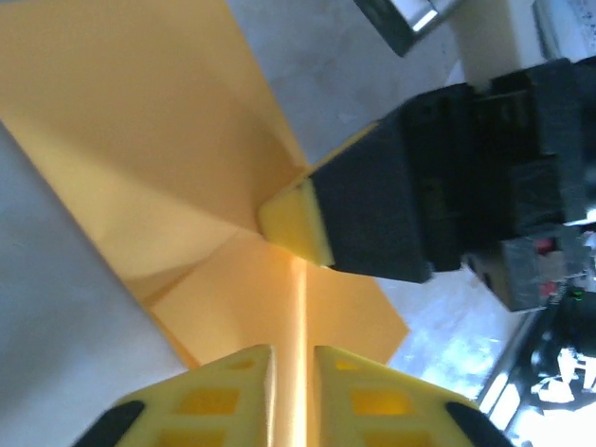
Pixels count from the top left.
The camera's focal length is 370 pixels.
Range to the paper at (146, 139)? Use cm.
Depth: 13.4 cm.
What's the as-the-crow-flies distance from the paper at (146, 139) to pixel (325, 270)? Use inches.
~3.9 in
